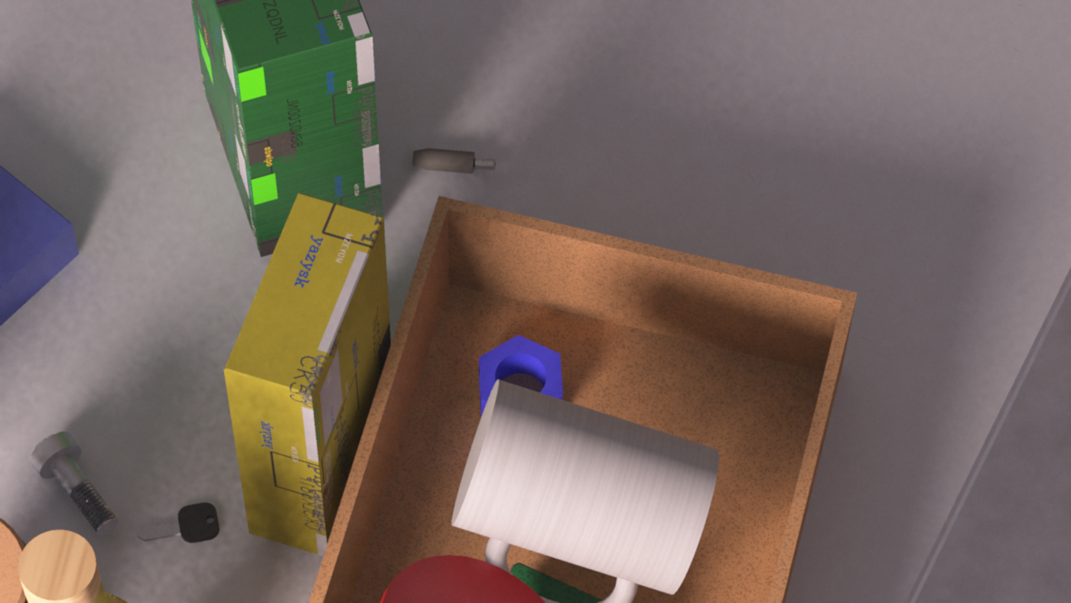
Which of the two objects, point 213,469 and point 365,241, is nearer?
point 365,241

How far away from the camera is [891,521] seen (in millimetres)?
1541

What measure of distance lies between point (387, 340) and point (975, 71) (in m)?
0.352

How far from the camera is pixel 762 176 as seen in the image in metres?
1.631

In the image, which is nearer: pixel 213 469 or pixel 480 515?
pixel 480 515

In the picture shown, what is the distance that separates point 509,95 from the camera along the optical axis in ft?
5.418

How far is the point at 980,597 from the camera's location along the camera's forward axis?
7.688ft

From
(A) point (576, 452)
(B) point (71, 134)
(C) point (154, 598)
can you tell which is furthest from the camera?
(B) point (71, 134)

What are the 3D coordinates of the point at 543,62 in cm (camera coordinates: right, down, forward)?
(0.4, -12.1, 166.1)

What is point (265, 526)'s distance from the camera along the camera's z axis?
4.985 ft

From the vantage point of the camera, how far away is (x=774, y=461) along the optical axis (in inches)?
61.11

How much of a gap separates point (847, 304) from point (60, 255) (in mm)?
381

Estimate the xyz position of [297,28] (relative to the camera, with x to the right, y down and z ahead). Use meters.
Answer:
(-0.106, -0.122, 1.467)

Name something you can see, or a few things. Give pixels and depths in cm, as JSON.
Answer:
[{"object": "box", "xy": [291, 104], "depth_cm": 149.5}, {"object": "plug", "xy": [450, 161], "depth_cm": 162.1}]

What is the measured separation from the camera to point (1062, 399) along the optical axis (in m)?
2.420

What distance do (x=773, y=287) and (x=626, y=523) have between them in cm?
16.0

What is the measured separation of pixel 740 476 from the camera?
1.548 metres

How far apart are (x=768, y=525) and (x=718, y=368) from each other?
0.085 m
